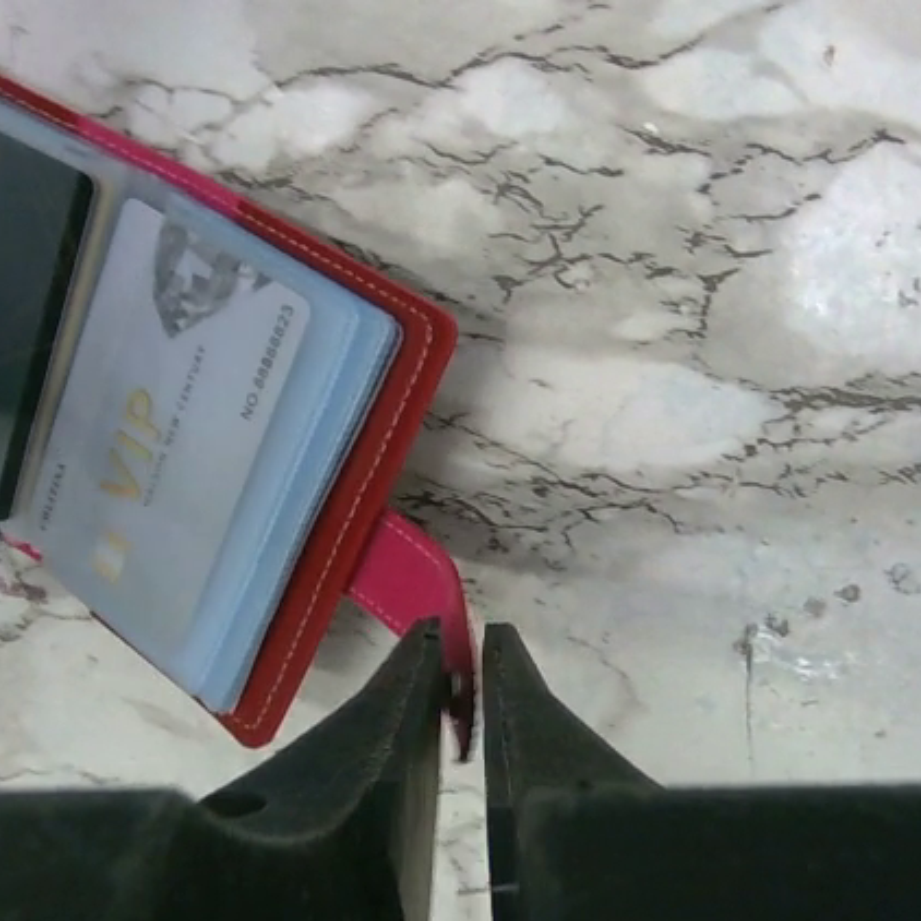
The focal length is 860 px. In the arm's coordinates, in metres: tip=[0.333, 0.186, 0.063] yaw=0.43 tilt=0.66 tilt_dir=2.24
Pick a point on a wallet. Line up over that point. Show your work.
Wallet: at (180, 393)
Spot straight below the gripper: (514, 568)
Error right in the picture ≈ -0.067 m
Error up in the picture ≈ 0.041 m
Picture right, in the arm's axes = (cos(yaw), sin(yaw)) = (cos(0.43), sin(0.43)) = (0.909, 0.417)
Picture up, in the arm's axes = (-sin(yaw), cos(yaw)) = (-0.417, 0.909)
Move = error right · picture right + error up · picture up = -0.067 · (0.909, 0.417) + 0.041 · (-0.417, 0.909) = (-0.078, 0.009) m
New position = tip + move = (0.333, 0.186) + (-0.078, 0.009) = (0.255, 0.195) m
Length of the move = √((-0.078)² + 0.009²) = 0.079 m
Already lined up (within 0.02 m)? 0.079 ≥ 0.02, so no
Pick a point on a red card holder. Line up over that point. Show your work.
Red card holder: at (369, 555)
Spot straight below the gripper: (514, 568)
Error right in the picture ≈ -0.026 m
Error up in the picture ≈ 0.009 m
Picture right, in the arm's axes = (cos(yaw), sin(yaw)) = (cos(0.43), sin(0.43)) = (0.909, 0.417)
Picture up, in the arm's axes = (-sin(yaw), cos(yaw)) = (-0.417, 0.909)
Move = error right · picture right + error up · picture up = -0.026 · (0.909, 0.417) + 0.009 · (-0.417, 0.909) = (-0.027, -0.003) m
New position = tip + move = (0.333, 0.186) + (-0.027, -0.003) = (0.306, 0.183) m
Length of the move = √((-0.027)² + (-0.003)²) = 0.027 m
Already lined up (within 0.02 m)? 0.027 ≥ 0.02, so no
